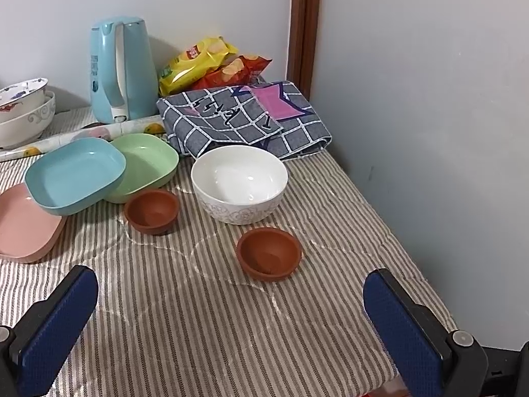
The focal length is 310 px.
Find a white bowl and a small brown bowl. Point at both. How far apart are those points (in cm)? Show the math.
White bowl: at (240, 183), depth ≈ 43.1 cm
Small brown bowl: at (268, 254), depth ≈ 35.2 cm
Offset in the image plane ≈ 8.7 cm
Depth offset = 43.1 - 35.2 = 7.9 cm
Straight-line distance = √(offset in the image plane² + depth offset²) = √(8.7² + 7.9²) = 11.8 cm
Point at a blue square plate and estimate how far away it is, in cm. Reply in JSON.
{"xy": [73, 175], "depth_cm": 41.5}
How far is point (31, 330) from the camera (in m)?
0.066
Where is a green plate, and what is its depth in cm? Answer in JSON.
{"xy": [153, 160], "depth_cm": 49.7}
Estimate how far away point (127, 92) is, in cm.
54.6
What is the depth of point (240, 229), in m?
0.393
